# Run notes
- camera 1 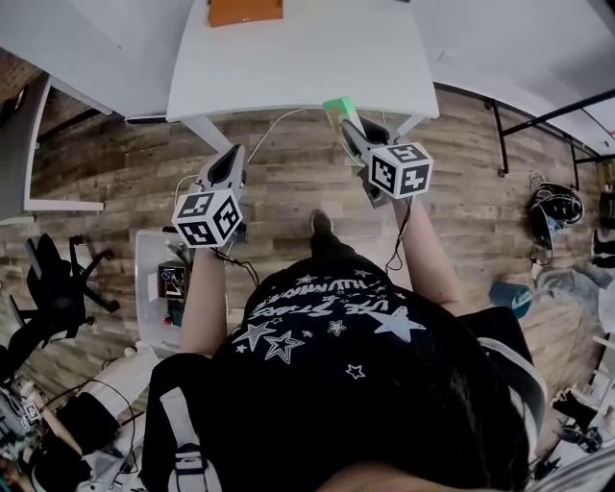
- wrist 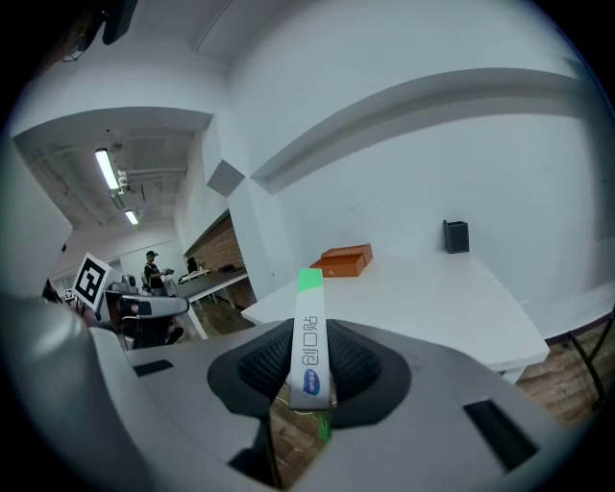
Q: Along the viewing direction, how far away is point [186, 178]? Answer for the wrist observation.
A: roughly 234.7 cm
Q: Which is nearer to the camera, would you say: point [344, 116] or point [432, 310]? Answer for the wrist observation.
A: point [432, 310]
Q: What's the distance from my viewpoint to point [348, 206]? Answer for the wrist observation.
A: roughly 80.5 cm
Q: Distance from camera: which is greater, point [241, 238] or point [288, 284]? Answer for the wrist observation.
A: point [241, 238]
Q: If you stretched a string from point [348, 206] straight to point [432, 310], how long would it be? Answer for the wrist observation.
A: roughly 66.0 cm
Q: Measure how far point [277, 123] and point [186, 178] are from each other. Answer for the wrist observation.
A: roughly 288.8 cm
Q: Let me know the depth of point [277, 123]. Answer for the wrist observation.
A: roughly 75.5 cm
